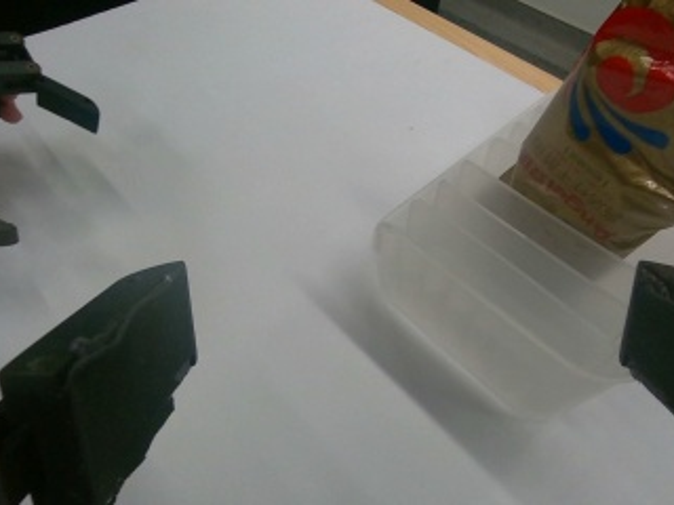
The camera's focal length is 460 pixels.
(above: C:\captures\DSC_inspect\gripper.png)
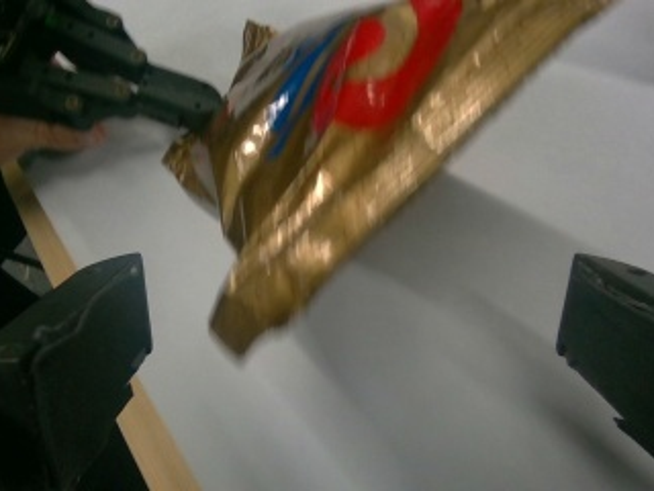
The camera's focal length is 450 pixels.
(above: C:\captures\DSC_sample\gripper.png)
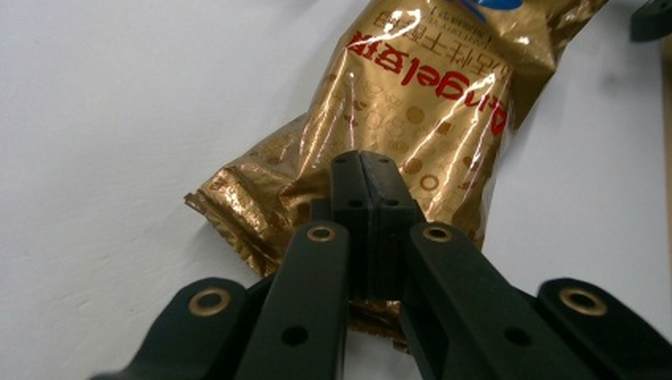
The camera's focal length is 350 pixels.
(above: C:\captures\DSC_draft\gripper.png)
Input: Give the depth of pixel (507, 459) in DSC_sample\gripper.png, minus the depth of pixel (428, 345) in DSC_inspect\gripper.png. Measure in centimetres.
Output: -14.9
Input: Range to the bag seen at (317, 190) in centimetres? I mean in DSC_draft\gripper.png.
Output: 10.3
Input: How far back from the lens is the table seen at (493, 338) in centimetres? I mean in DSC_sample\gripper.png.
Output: 13.8
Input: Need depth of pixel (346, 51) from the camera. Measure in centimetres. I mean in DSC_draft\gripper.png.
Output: 12.2
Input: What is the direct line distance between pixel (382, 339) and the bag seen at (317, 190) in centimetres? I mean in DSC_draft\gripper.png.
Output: 5.2
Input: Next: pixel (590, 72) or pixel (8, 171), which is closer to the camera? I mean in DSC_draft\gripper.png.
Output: pixel (8, 171)
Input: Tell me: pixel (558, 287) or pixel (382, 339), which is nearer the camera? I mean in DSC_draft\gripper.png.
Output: pixel (558, 287)
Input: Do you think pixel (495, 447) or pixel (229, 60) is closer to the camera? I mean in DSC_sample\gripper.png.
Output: pixel (495, 447)
